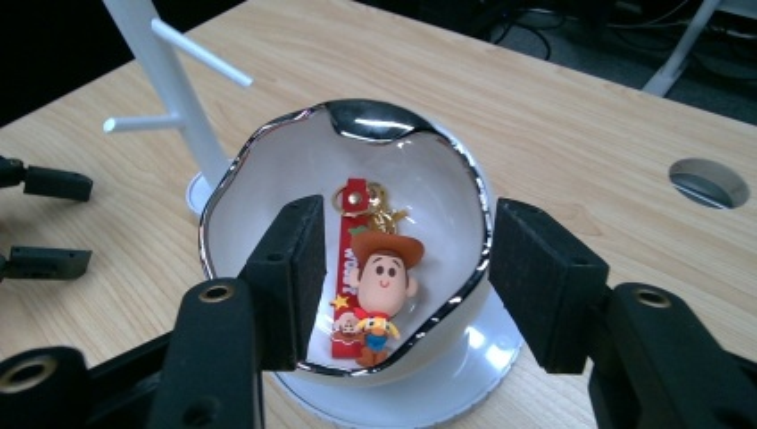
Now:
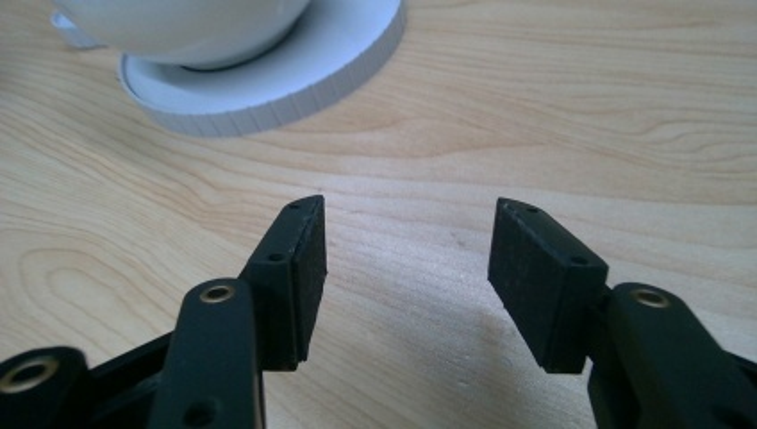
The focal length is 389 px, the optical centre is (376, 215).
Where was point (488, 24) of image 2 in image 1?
hidden
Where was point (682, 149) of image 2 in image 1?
out of view
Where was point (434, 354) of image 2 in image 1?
out of view
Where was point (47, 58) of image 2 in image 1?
[173, 226]
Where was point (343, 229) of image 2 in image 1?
out of view
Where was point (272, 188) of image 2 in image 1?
out of view
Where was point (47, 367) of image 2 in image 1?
on the gripper
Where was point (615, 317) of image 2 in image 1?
on the gripper
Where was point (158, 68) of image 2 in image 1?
hidden
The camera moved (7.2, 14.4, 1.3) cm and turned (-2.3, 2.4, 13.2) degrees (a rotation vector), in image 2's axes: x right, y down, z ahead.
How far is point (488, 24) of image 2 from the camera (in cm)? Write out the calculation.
In image 1: hidden, so can't triangulate
Estimated depth ≈ 20.5 cm
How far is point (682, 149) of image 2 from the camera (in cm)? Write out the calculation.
In image 1: out of view, so can't triangulate
Estimated depth ≈ 14.3 cm
